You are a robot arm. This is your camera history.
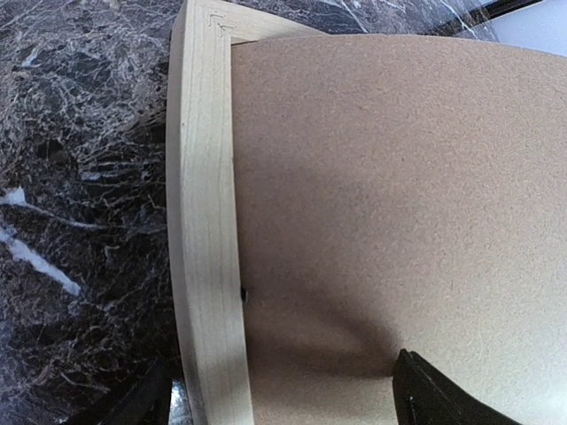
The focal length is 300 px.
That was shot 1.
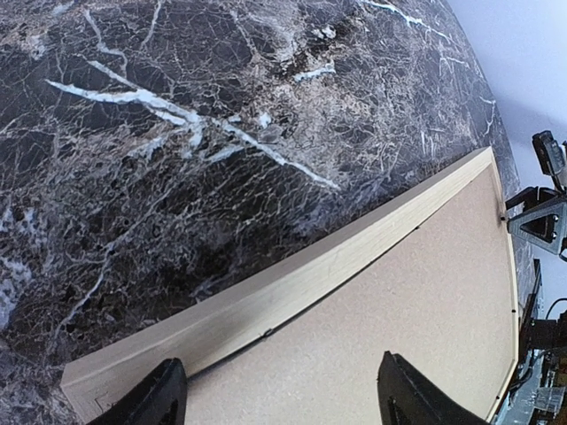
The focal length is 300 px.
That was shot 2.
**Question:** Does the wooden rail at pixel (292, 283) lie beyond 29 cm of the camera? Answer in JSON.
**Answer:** {"result": false}

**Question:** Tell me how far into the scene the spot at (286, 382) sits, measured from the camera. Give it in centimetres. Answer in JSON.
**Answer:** {"result_cm": 12.9}

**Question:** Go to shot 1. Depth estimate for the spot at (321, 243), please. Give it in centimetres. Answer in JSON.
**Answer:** {"result_cm": 9.9}

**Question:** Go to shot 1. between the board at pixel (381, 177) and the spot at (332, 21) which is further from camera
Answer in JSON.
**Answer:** {"result": "spot at (332, 21)"}

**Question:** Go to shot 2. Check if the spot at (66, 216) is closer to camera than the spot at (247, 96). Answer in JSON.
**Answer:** {"result": true}

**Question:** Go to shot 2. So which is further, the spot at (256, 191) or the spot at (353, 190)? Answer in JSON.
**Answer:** {"result": "spot at (353, 190)"}

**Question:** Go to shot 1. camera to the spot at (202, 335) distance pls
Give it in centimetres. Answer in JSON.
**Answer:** {"result_cm": 8.7}

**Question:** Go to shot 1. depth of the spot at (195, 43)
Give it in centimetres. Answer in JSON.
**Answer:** {"result_cm": 9.3}

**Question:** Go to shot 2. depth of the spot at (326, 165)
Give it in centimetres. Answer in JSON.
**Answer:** {"result_cm": 18.2}

